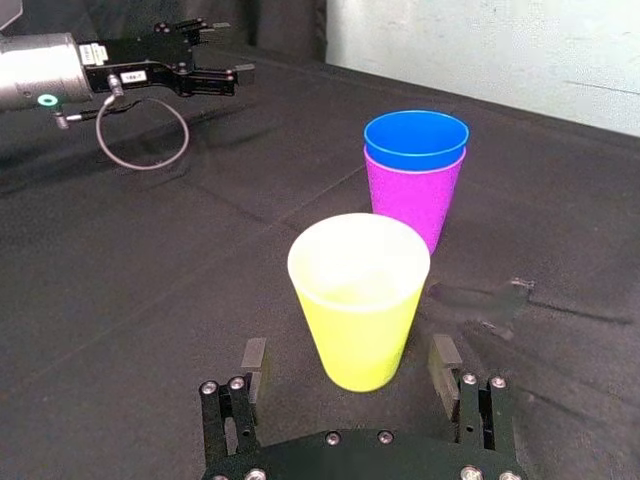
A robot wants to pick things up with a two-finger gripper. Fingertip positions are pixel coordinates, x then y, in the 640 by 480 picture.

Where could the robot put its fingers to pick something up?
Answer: [[273, 299], [446, 297]]

